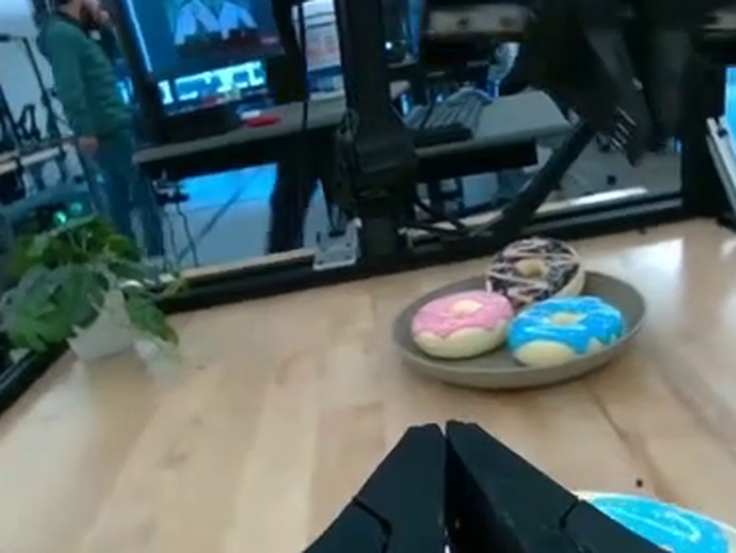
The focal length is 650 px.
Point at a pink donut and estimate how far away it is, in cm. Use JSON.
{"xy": [459, 320], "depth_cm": 51.1}
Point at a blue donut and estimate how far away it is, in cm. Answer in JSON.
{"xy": [565, 330], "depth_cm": 45.3}
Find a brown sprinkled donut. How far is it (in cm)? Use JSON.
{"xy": [535, 270], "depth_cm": 55.3}
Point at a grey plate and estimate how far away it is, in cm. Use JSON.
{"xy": [623, 330], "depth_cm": 45.6}
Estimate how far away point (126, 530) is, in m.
0.395
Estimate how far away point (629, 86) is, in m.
0.279
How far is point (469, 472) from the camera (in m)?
0.085
